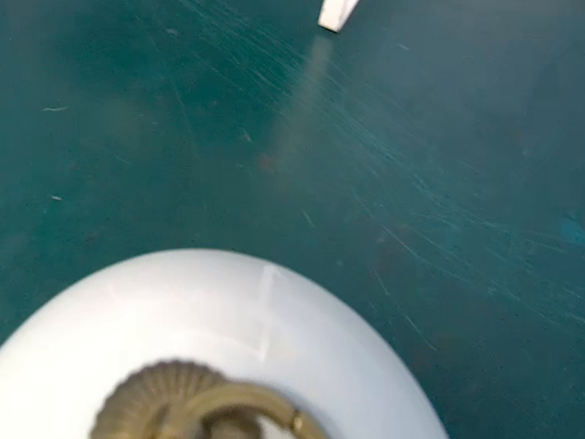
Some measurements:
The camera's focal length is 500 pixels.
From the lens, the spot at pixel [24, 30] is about 27.2 centimetres away.
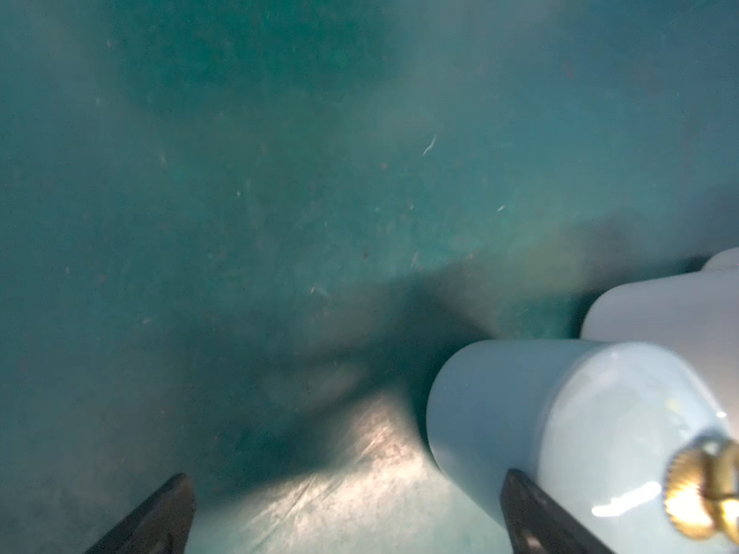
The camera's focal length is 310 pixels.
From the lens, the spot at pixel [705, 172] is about 23.6 centimetres away.
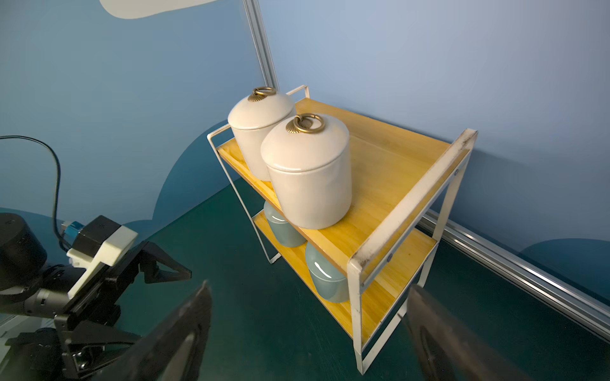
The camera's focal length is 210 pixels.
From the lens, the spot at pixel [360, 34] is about 42.7 centimetres away.
